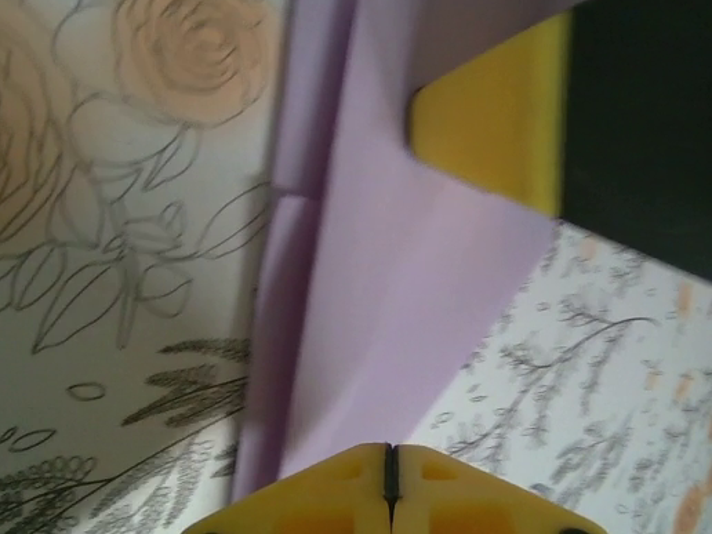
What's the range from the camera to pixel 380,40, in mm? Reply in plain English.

From the lens, pixel 380,40 is about 116 mm away.

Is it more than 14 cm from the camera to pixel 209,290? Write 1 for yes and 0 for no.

0

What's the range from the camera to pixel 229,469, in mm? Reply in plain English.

The depth of pixel 229,469 is 109 mm.

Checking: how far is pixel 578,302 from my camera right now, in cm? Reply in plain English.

Pixel 578,302 sits 18.1 cm from the camera.

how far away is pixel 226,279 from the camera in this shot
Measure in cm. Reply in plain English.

Pixel 226,279 appears at a camera distance of 10.2 cm.

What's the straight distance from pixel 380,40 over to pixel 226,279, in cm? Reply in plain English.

The Euclidean distance from pixel 380,40 to pixel 226,279 measures 6.0 cm.

